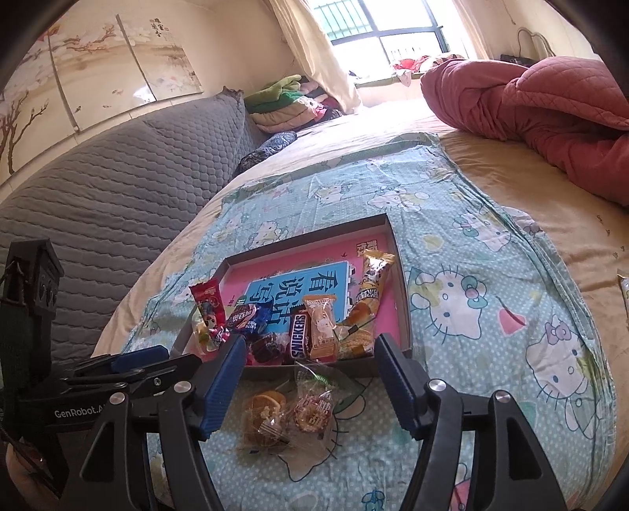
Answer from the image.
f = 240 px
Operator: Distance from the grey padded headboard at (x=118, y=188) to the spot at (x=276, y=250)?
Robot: 71.6 centimetres.
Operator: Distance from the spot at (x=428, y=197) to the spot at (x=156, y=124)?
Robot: 118.6 centimetres.
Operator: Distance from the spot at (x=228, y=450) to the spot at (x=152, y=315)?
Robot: 36.8 centimetres.
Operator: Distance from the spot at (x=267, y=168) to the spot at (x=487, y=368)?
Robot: 106.1 centimetres.
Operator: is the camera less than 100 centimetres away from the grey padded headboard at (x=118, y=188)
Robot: Yep.
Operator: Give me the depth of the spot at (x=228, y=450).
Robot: 18.7 centimetres.
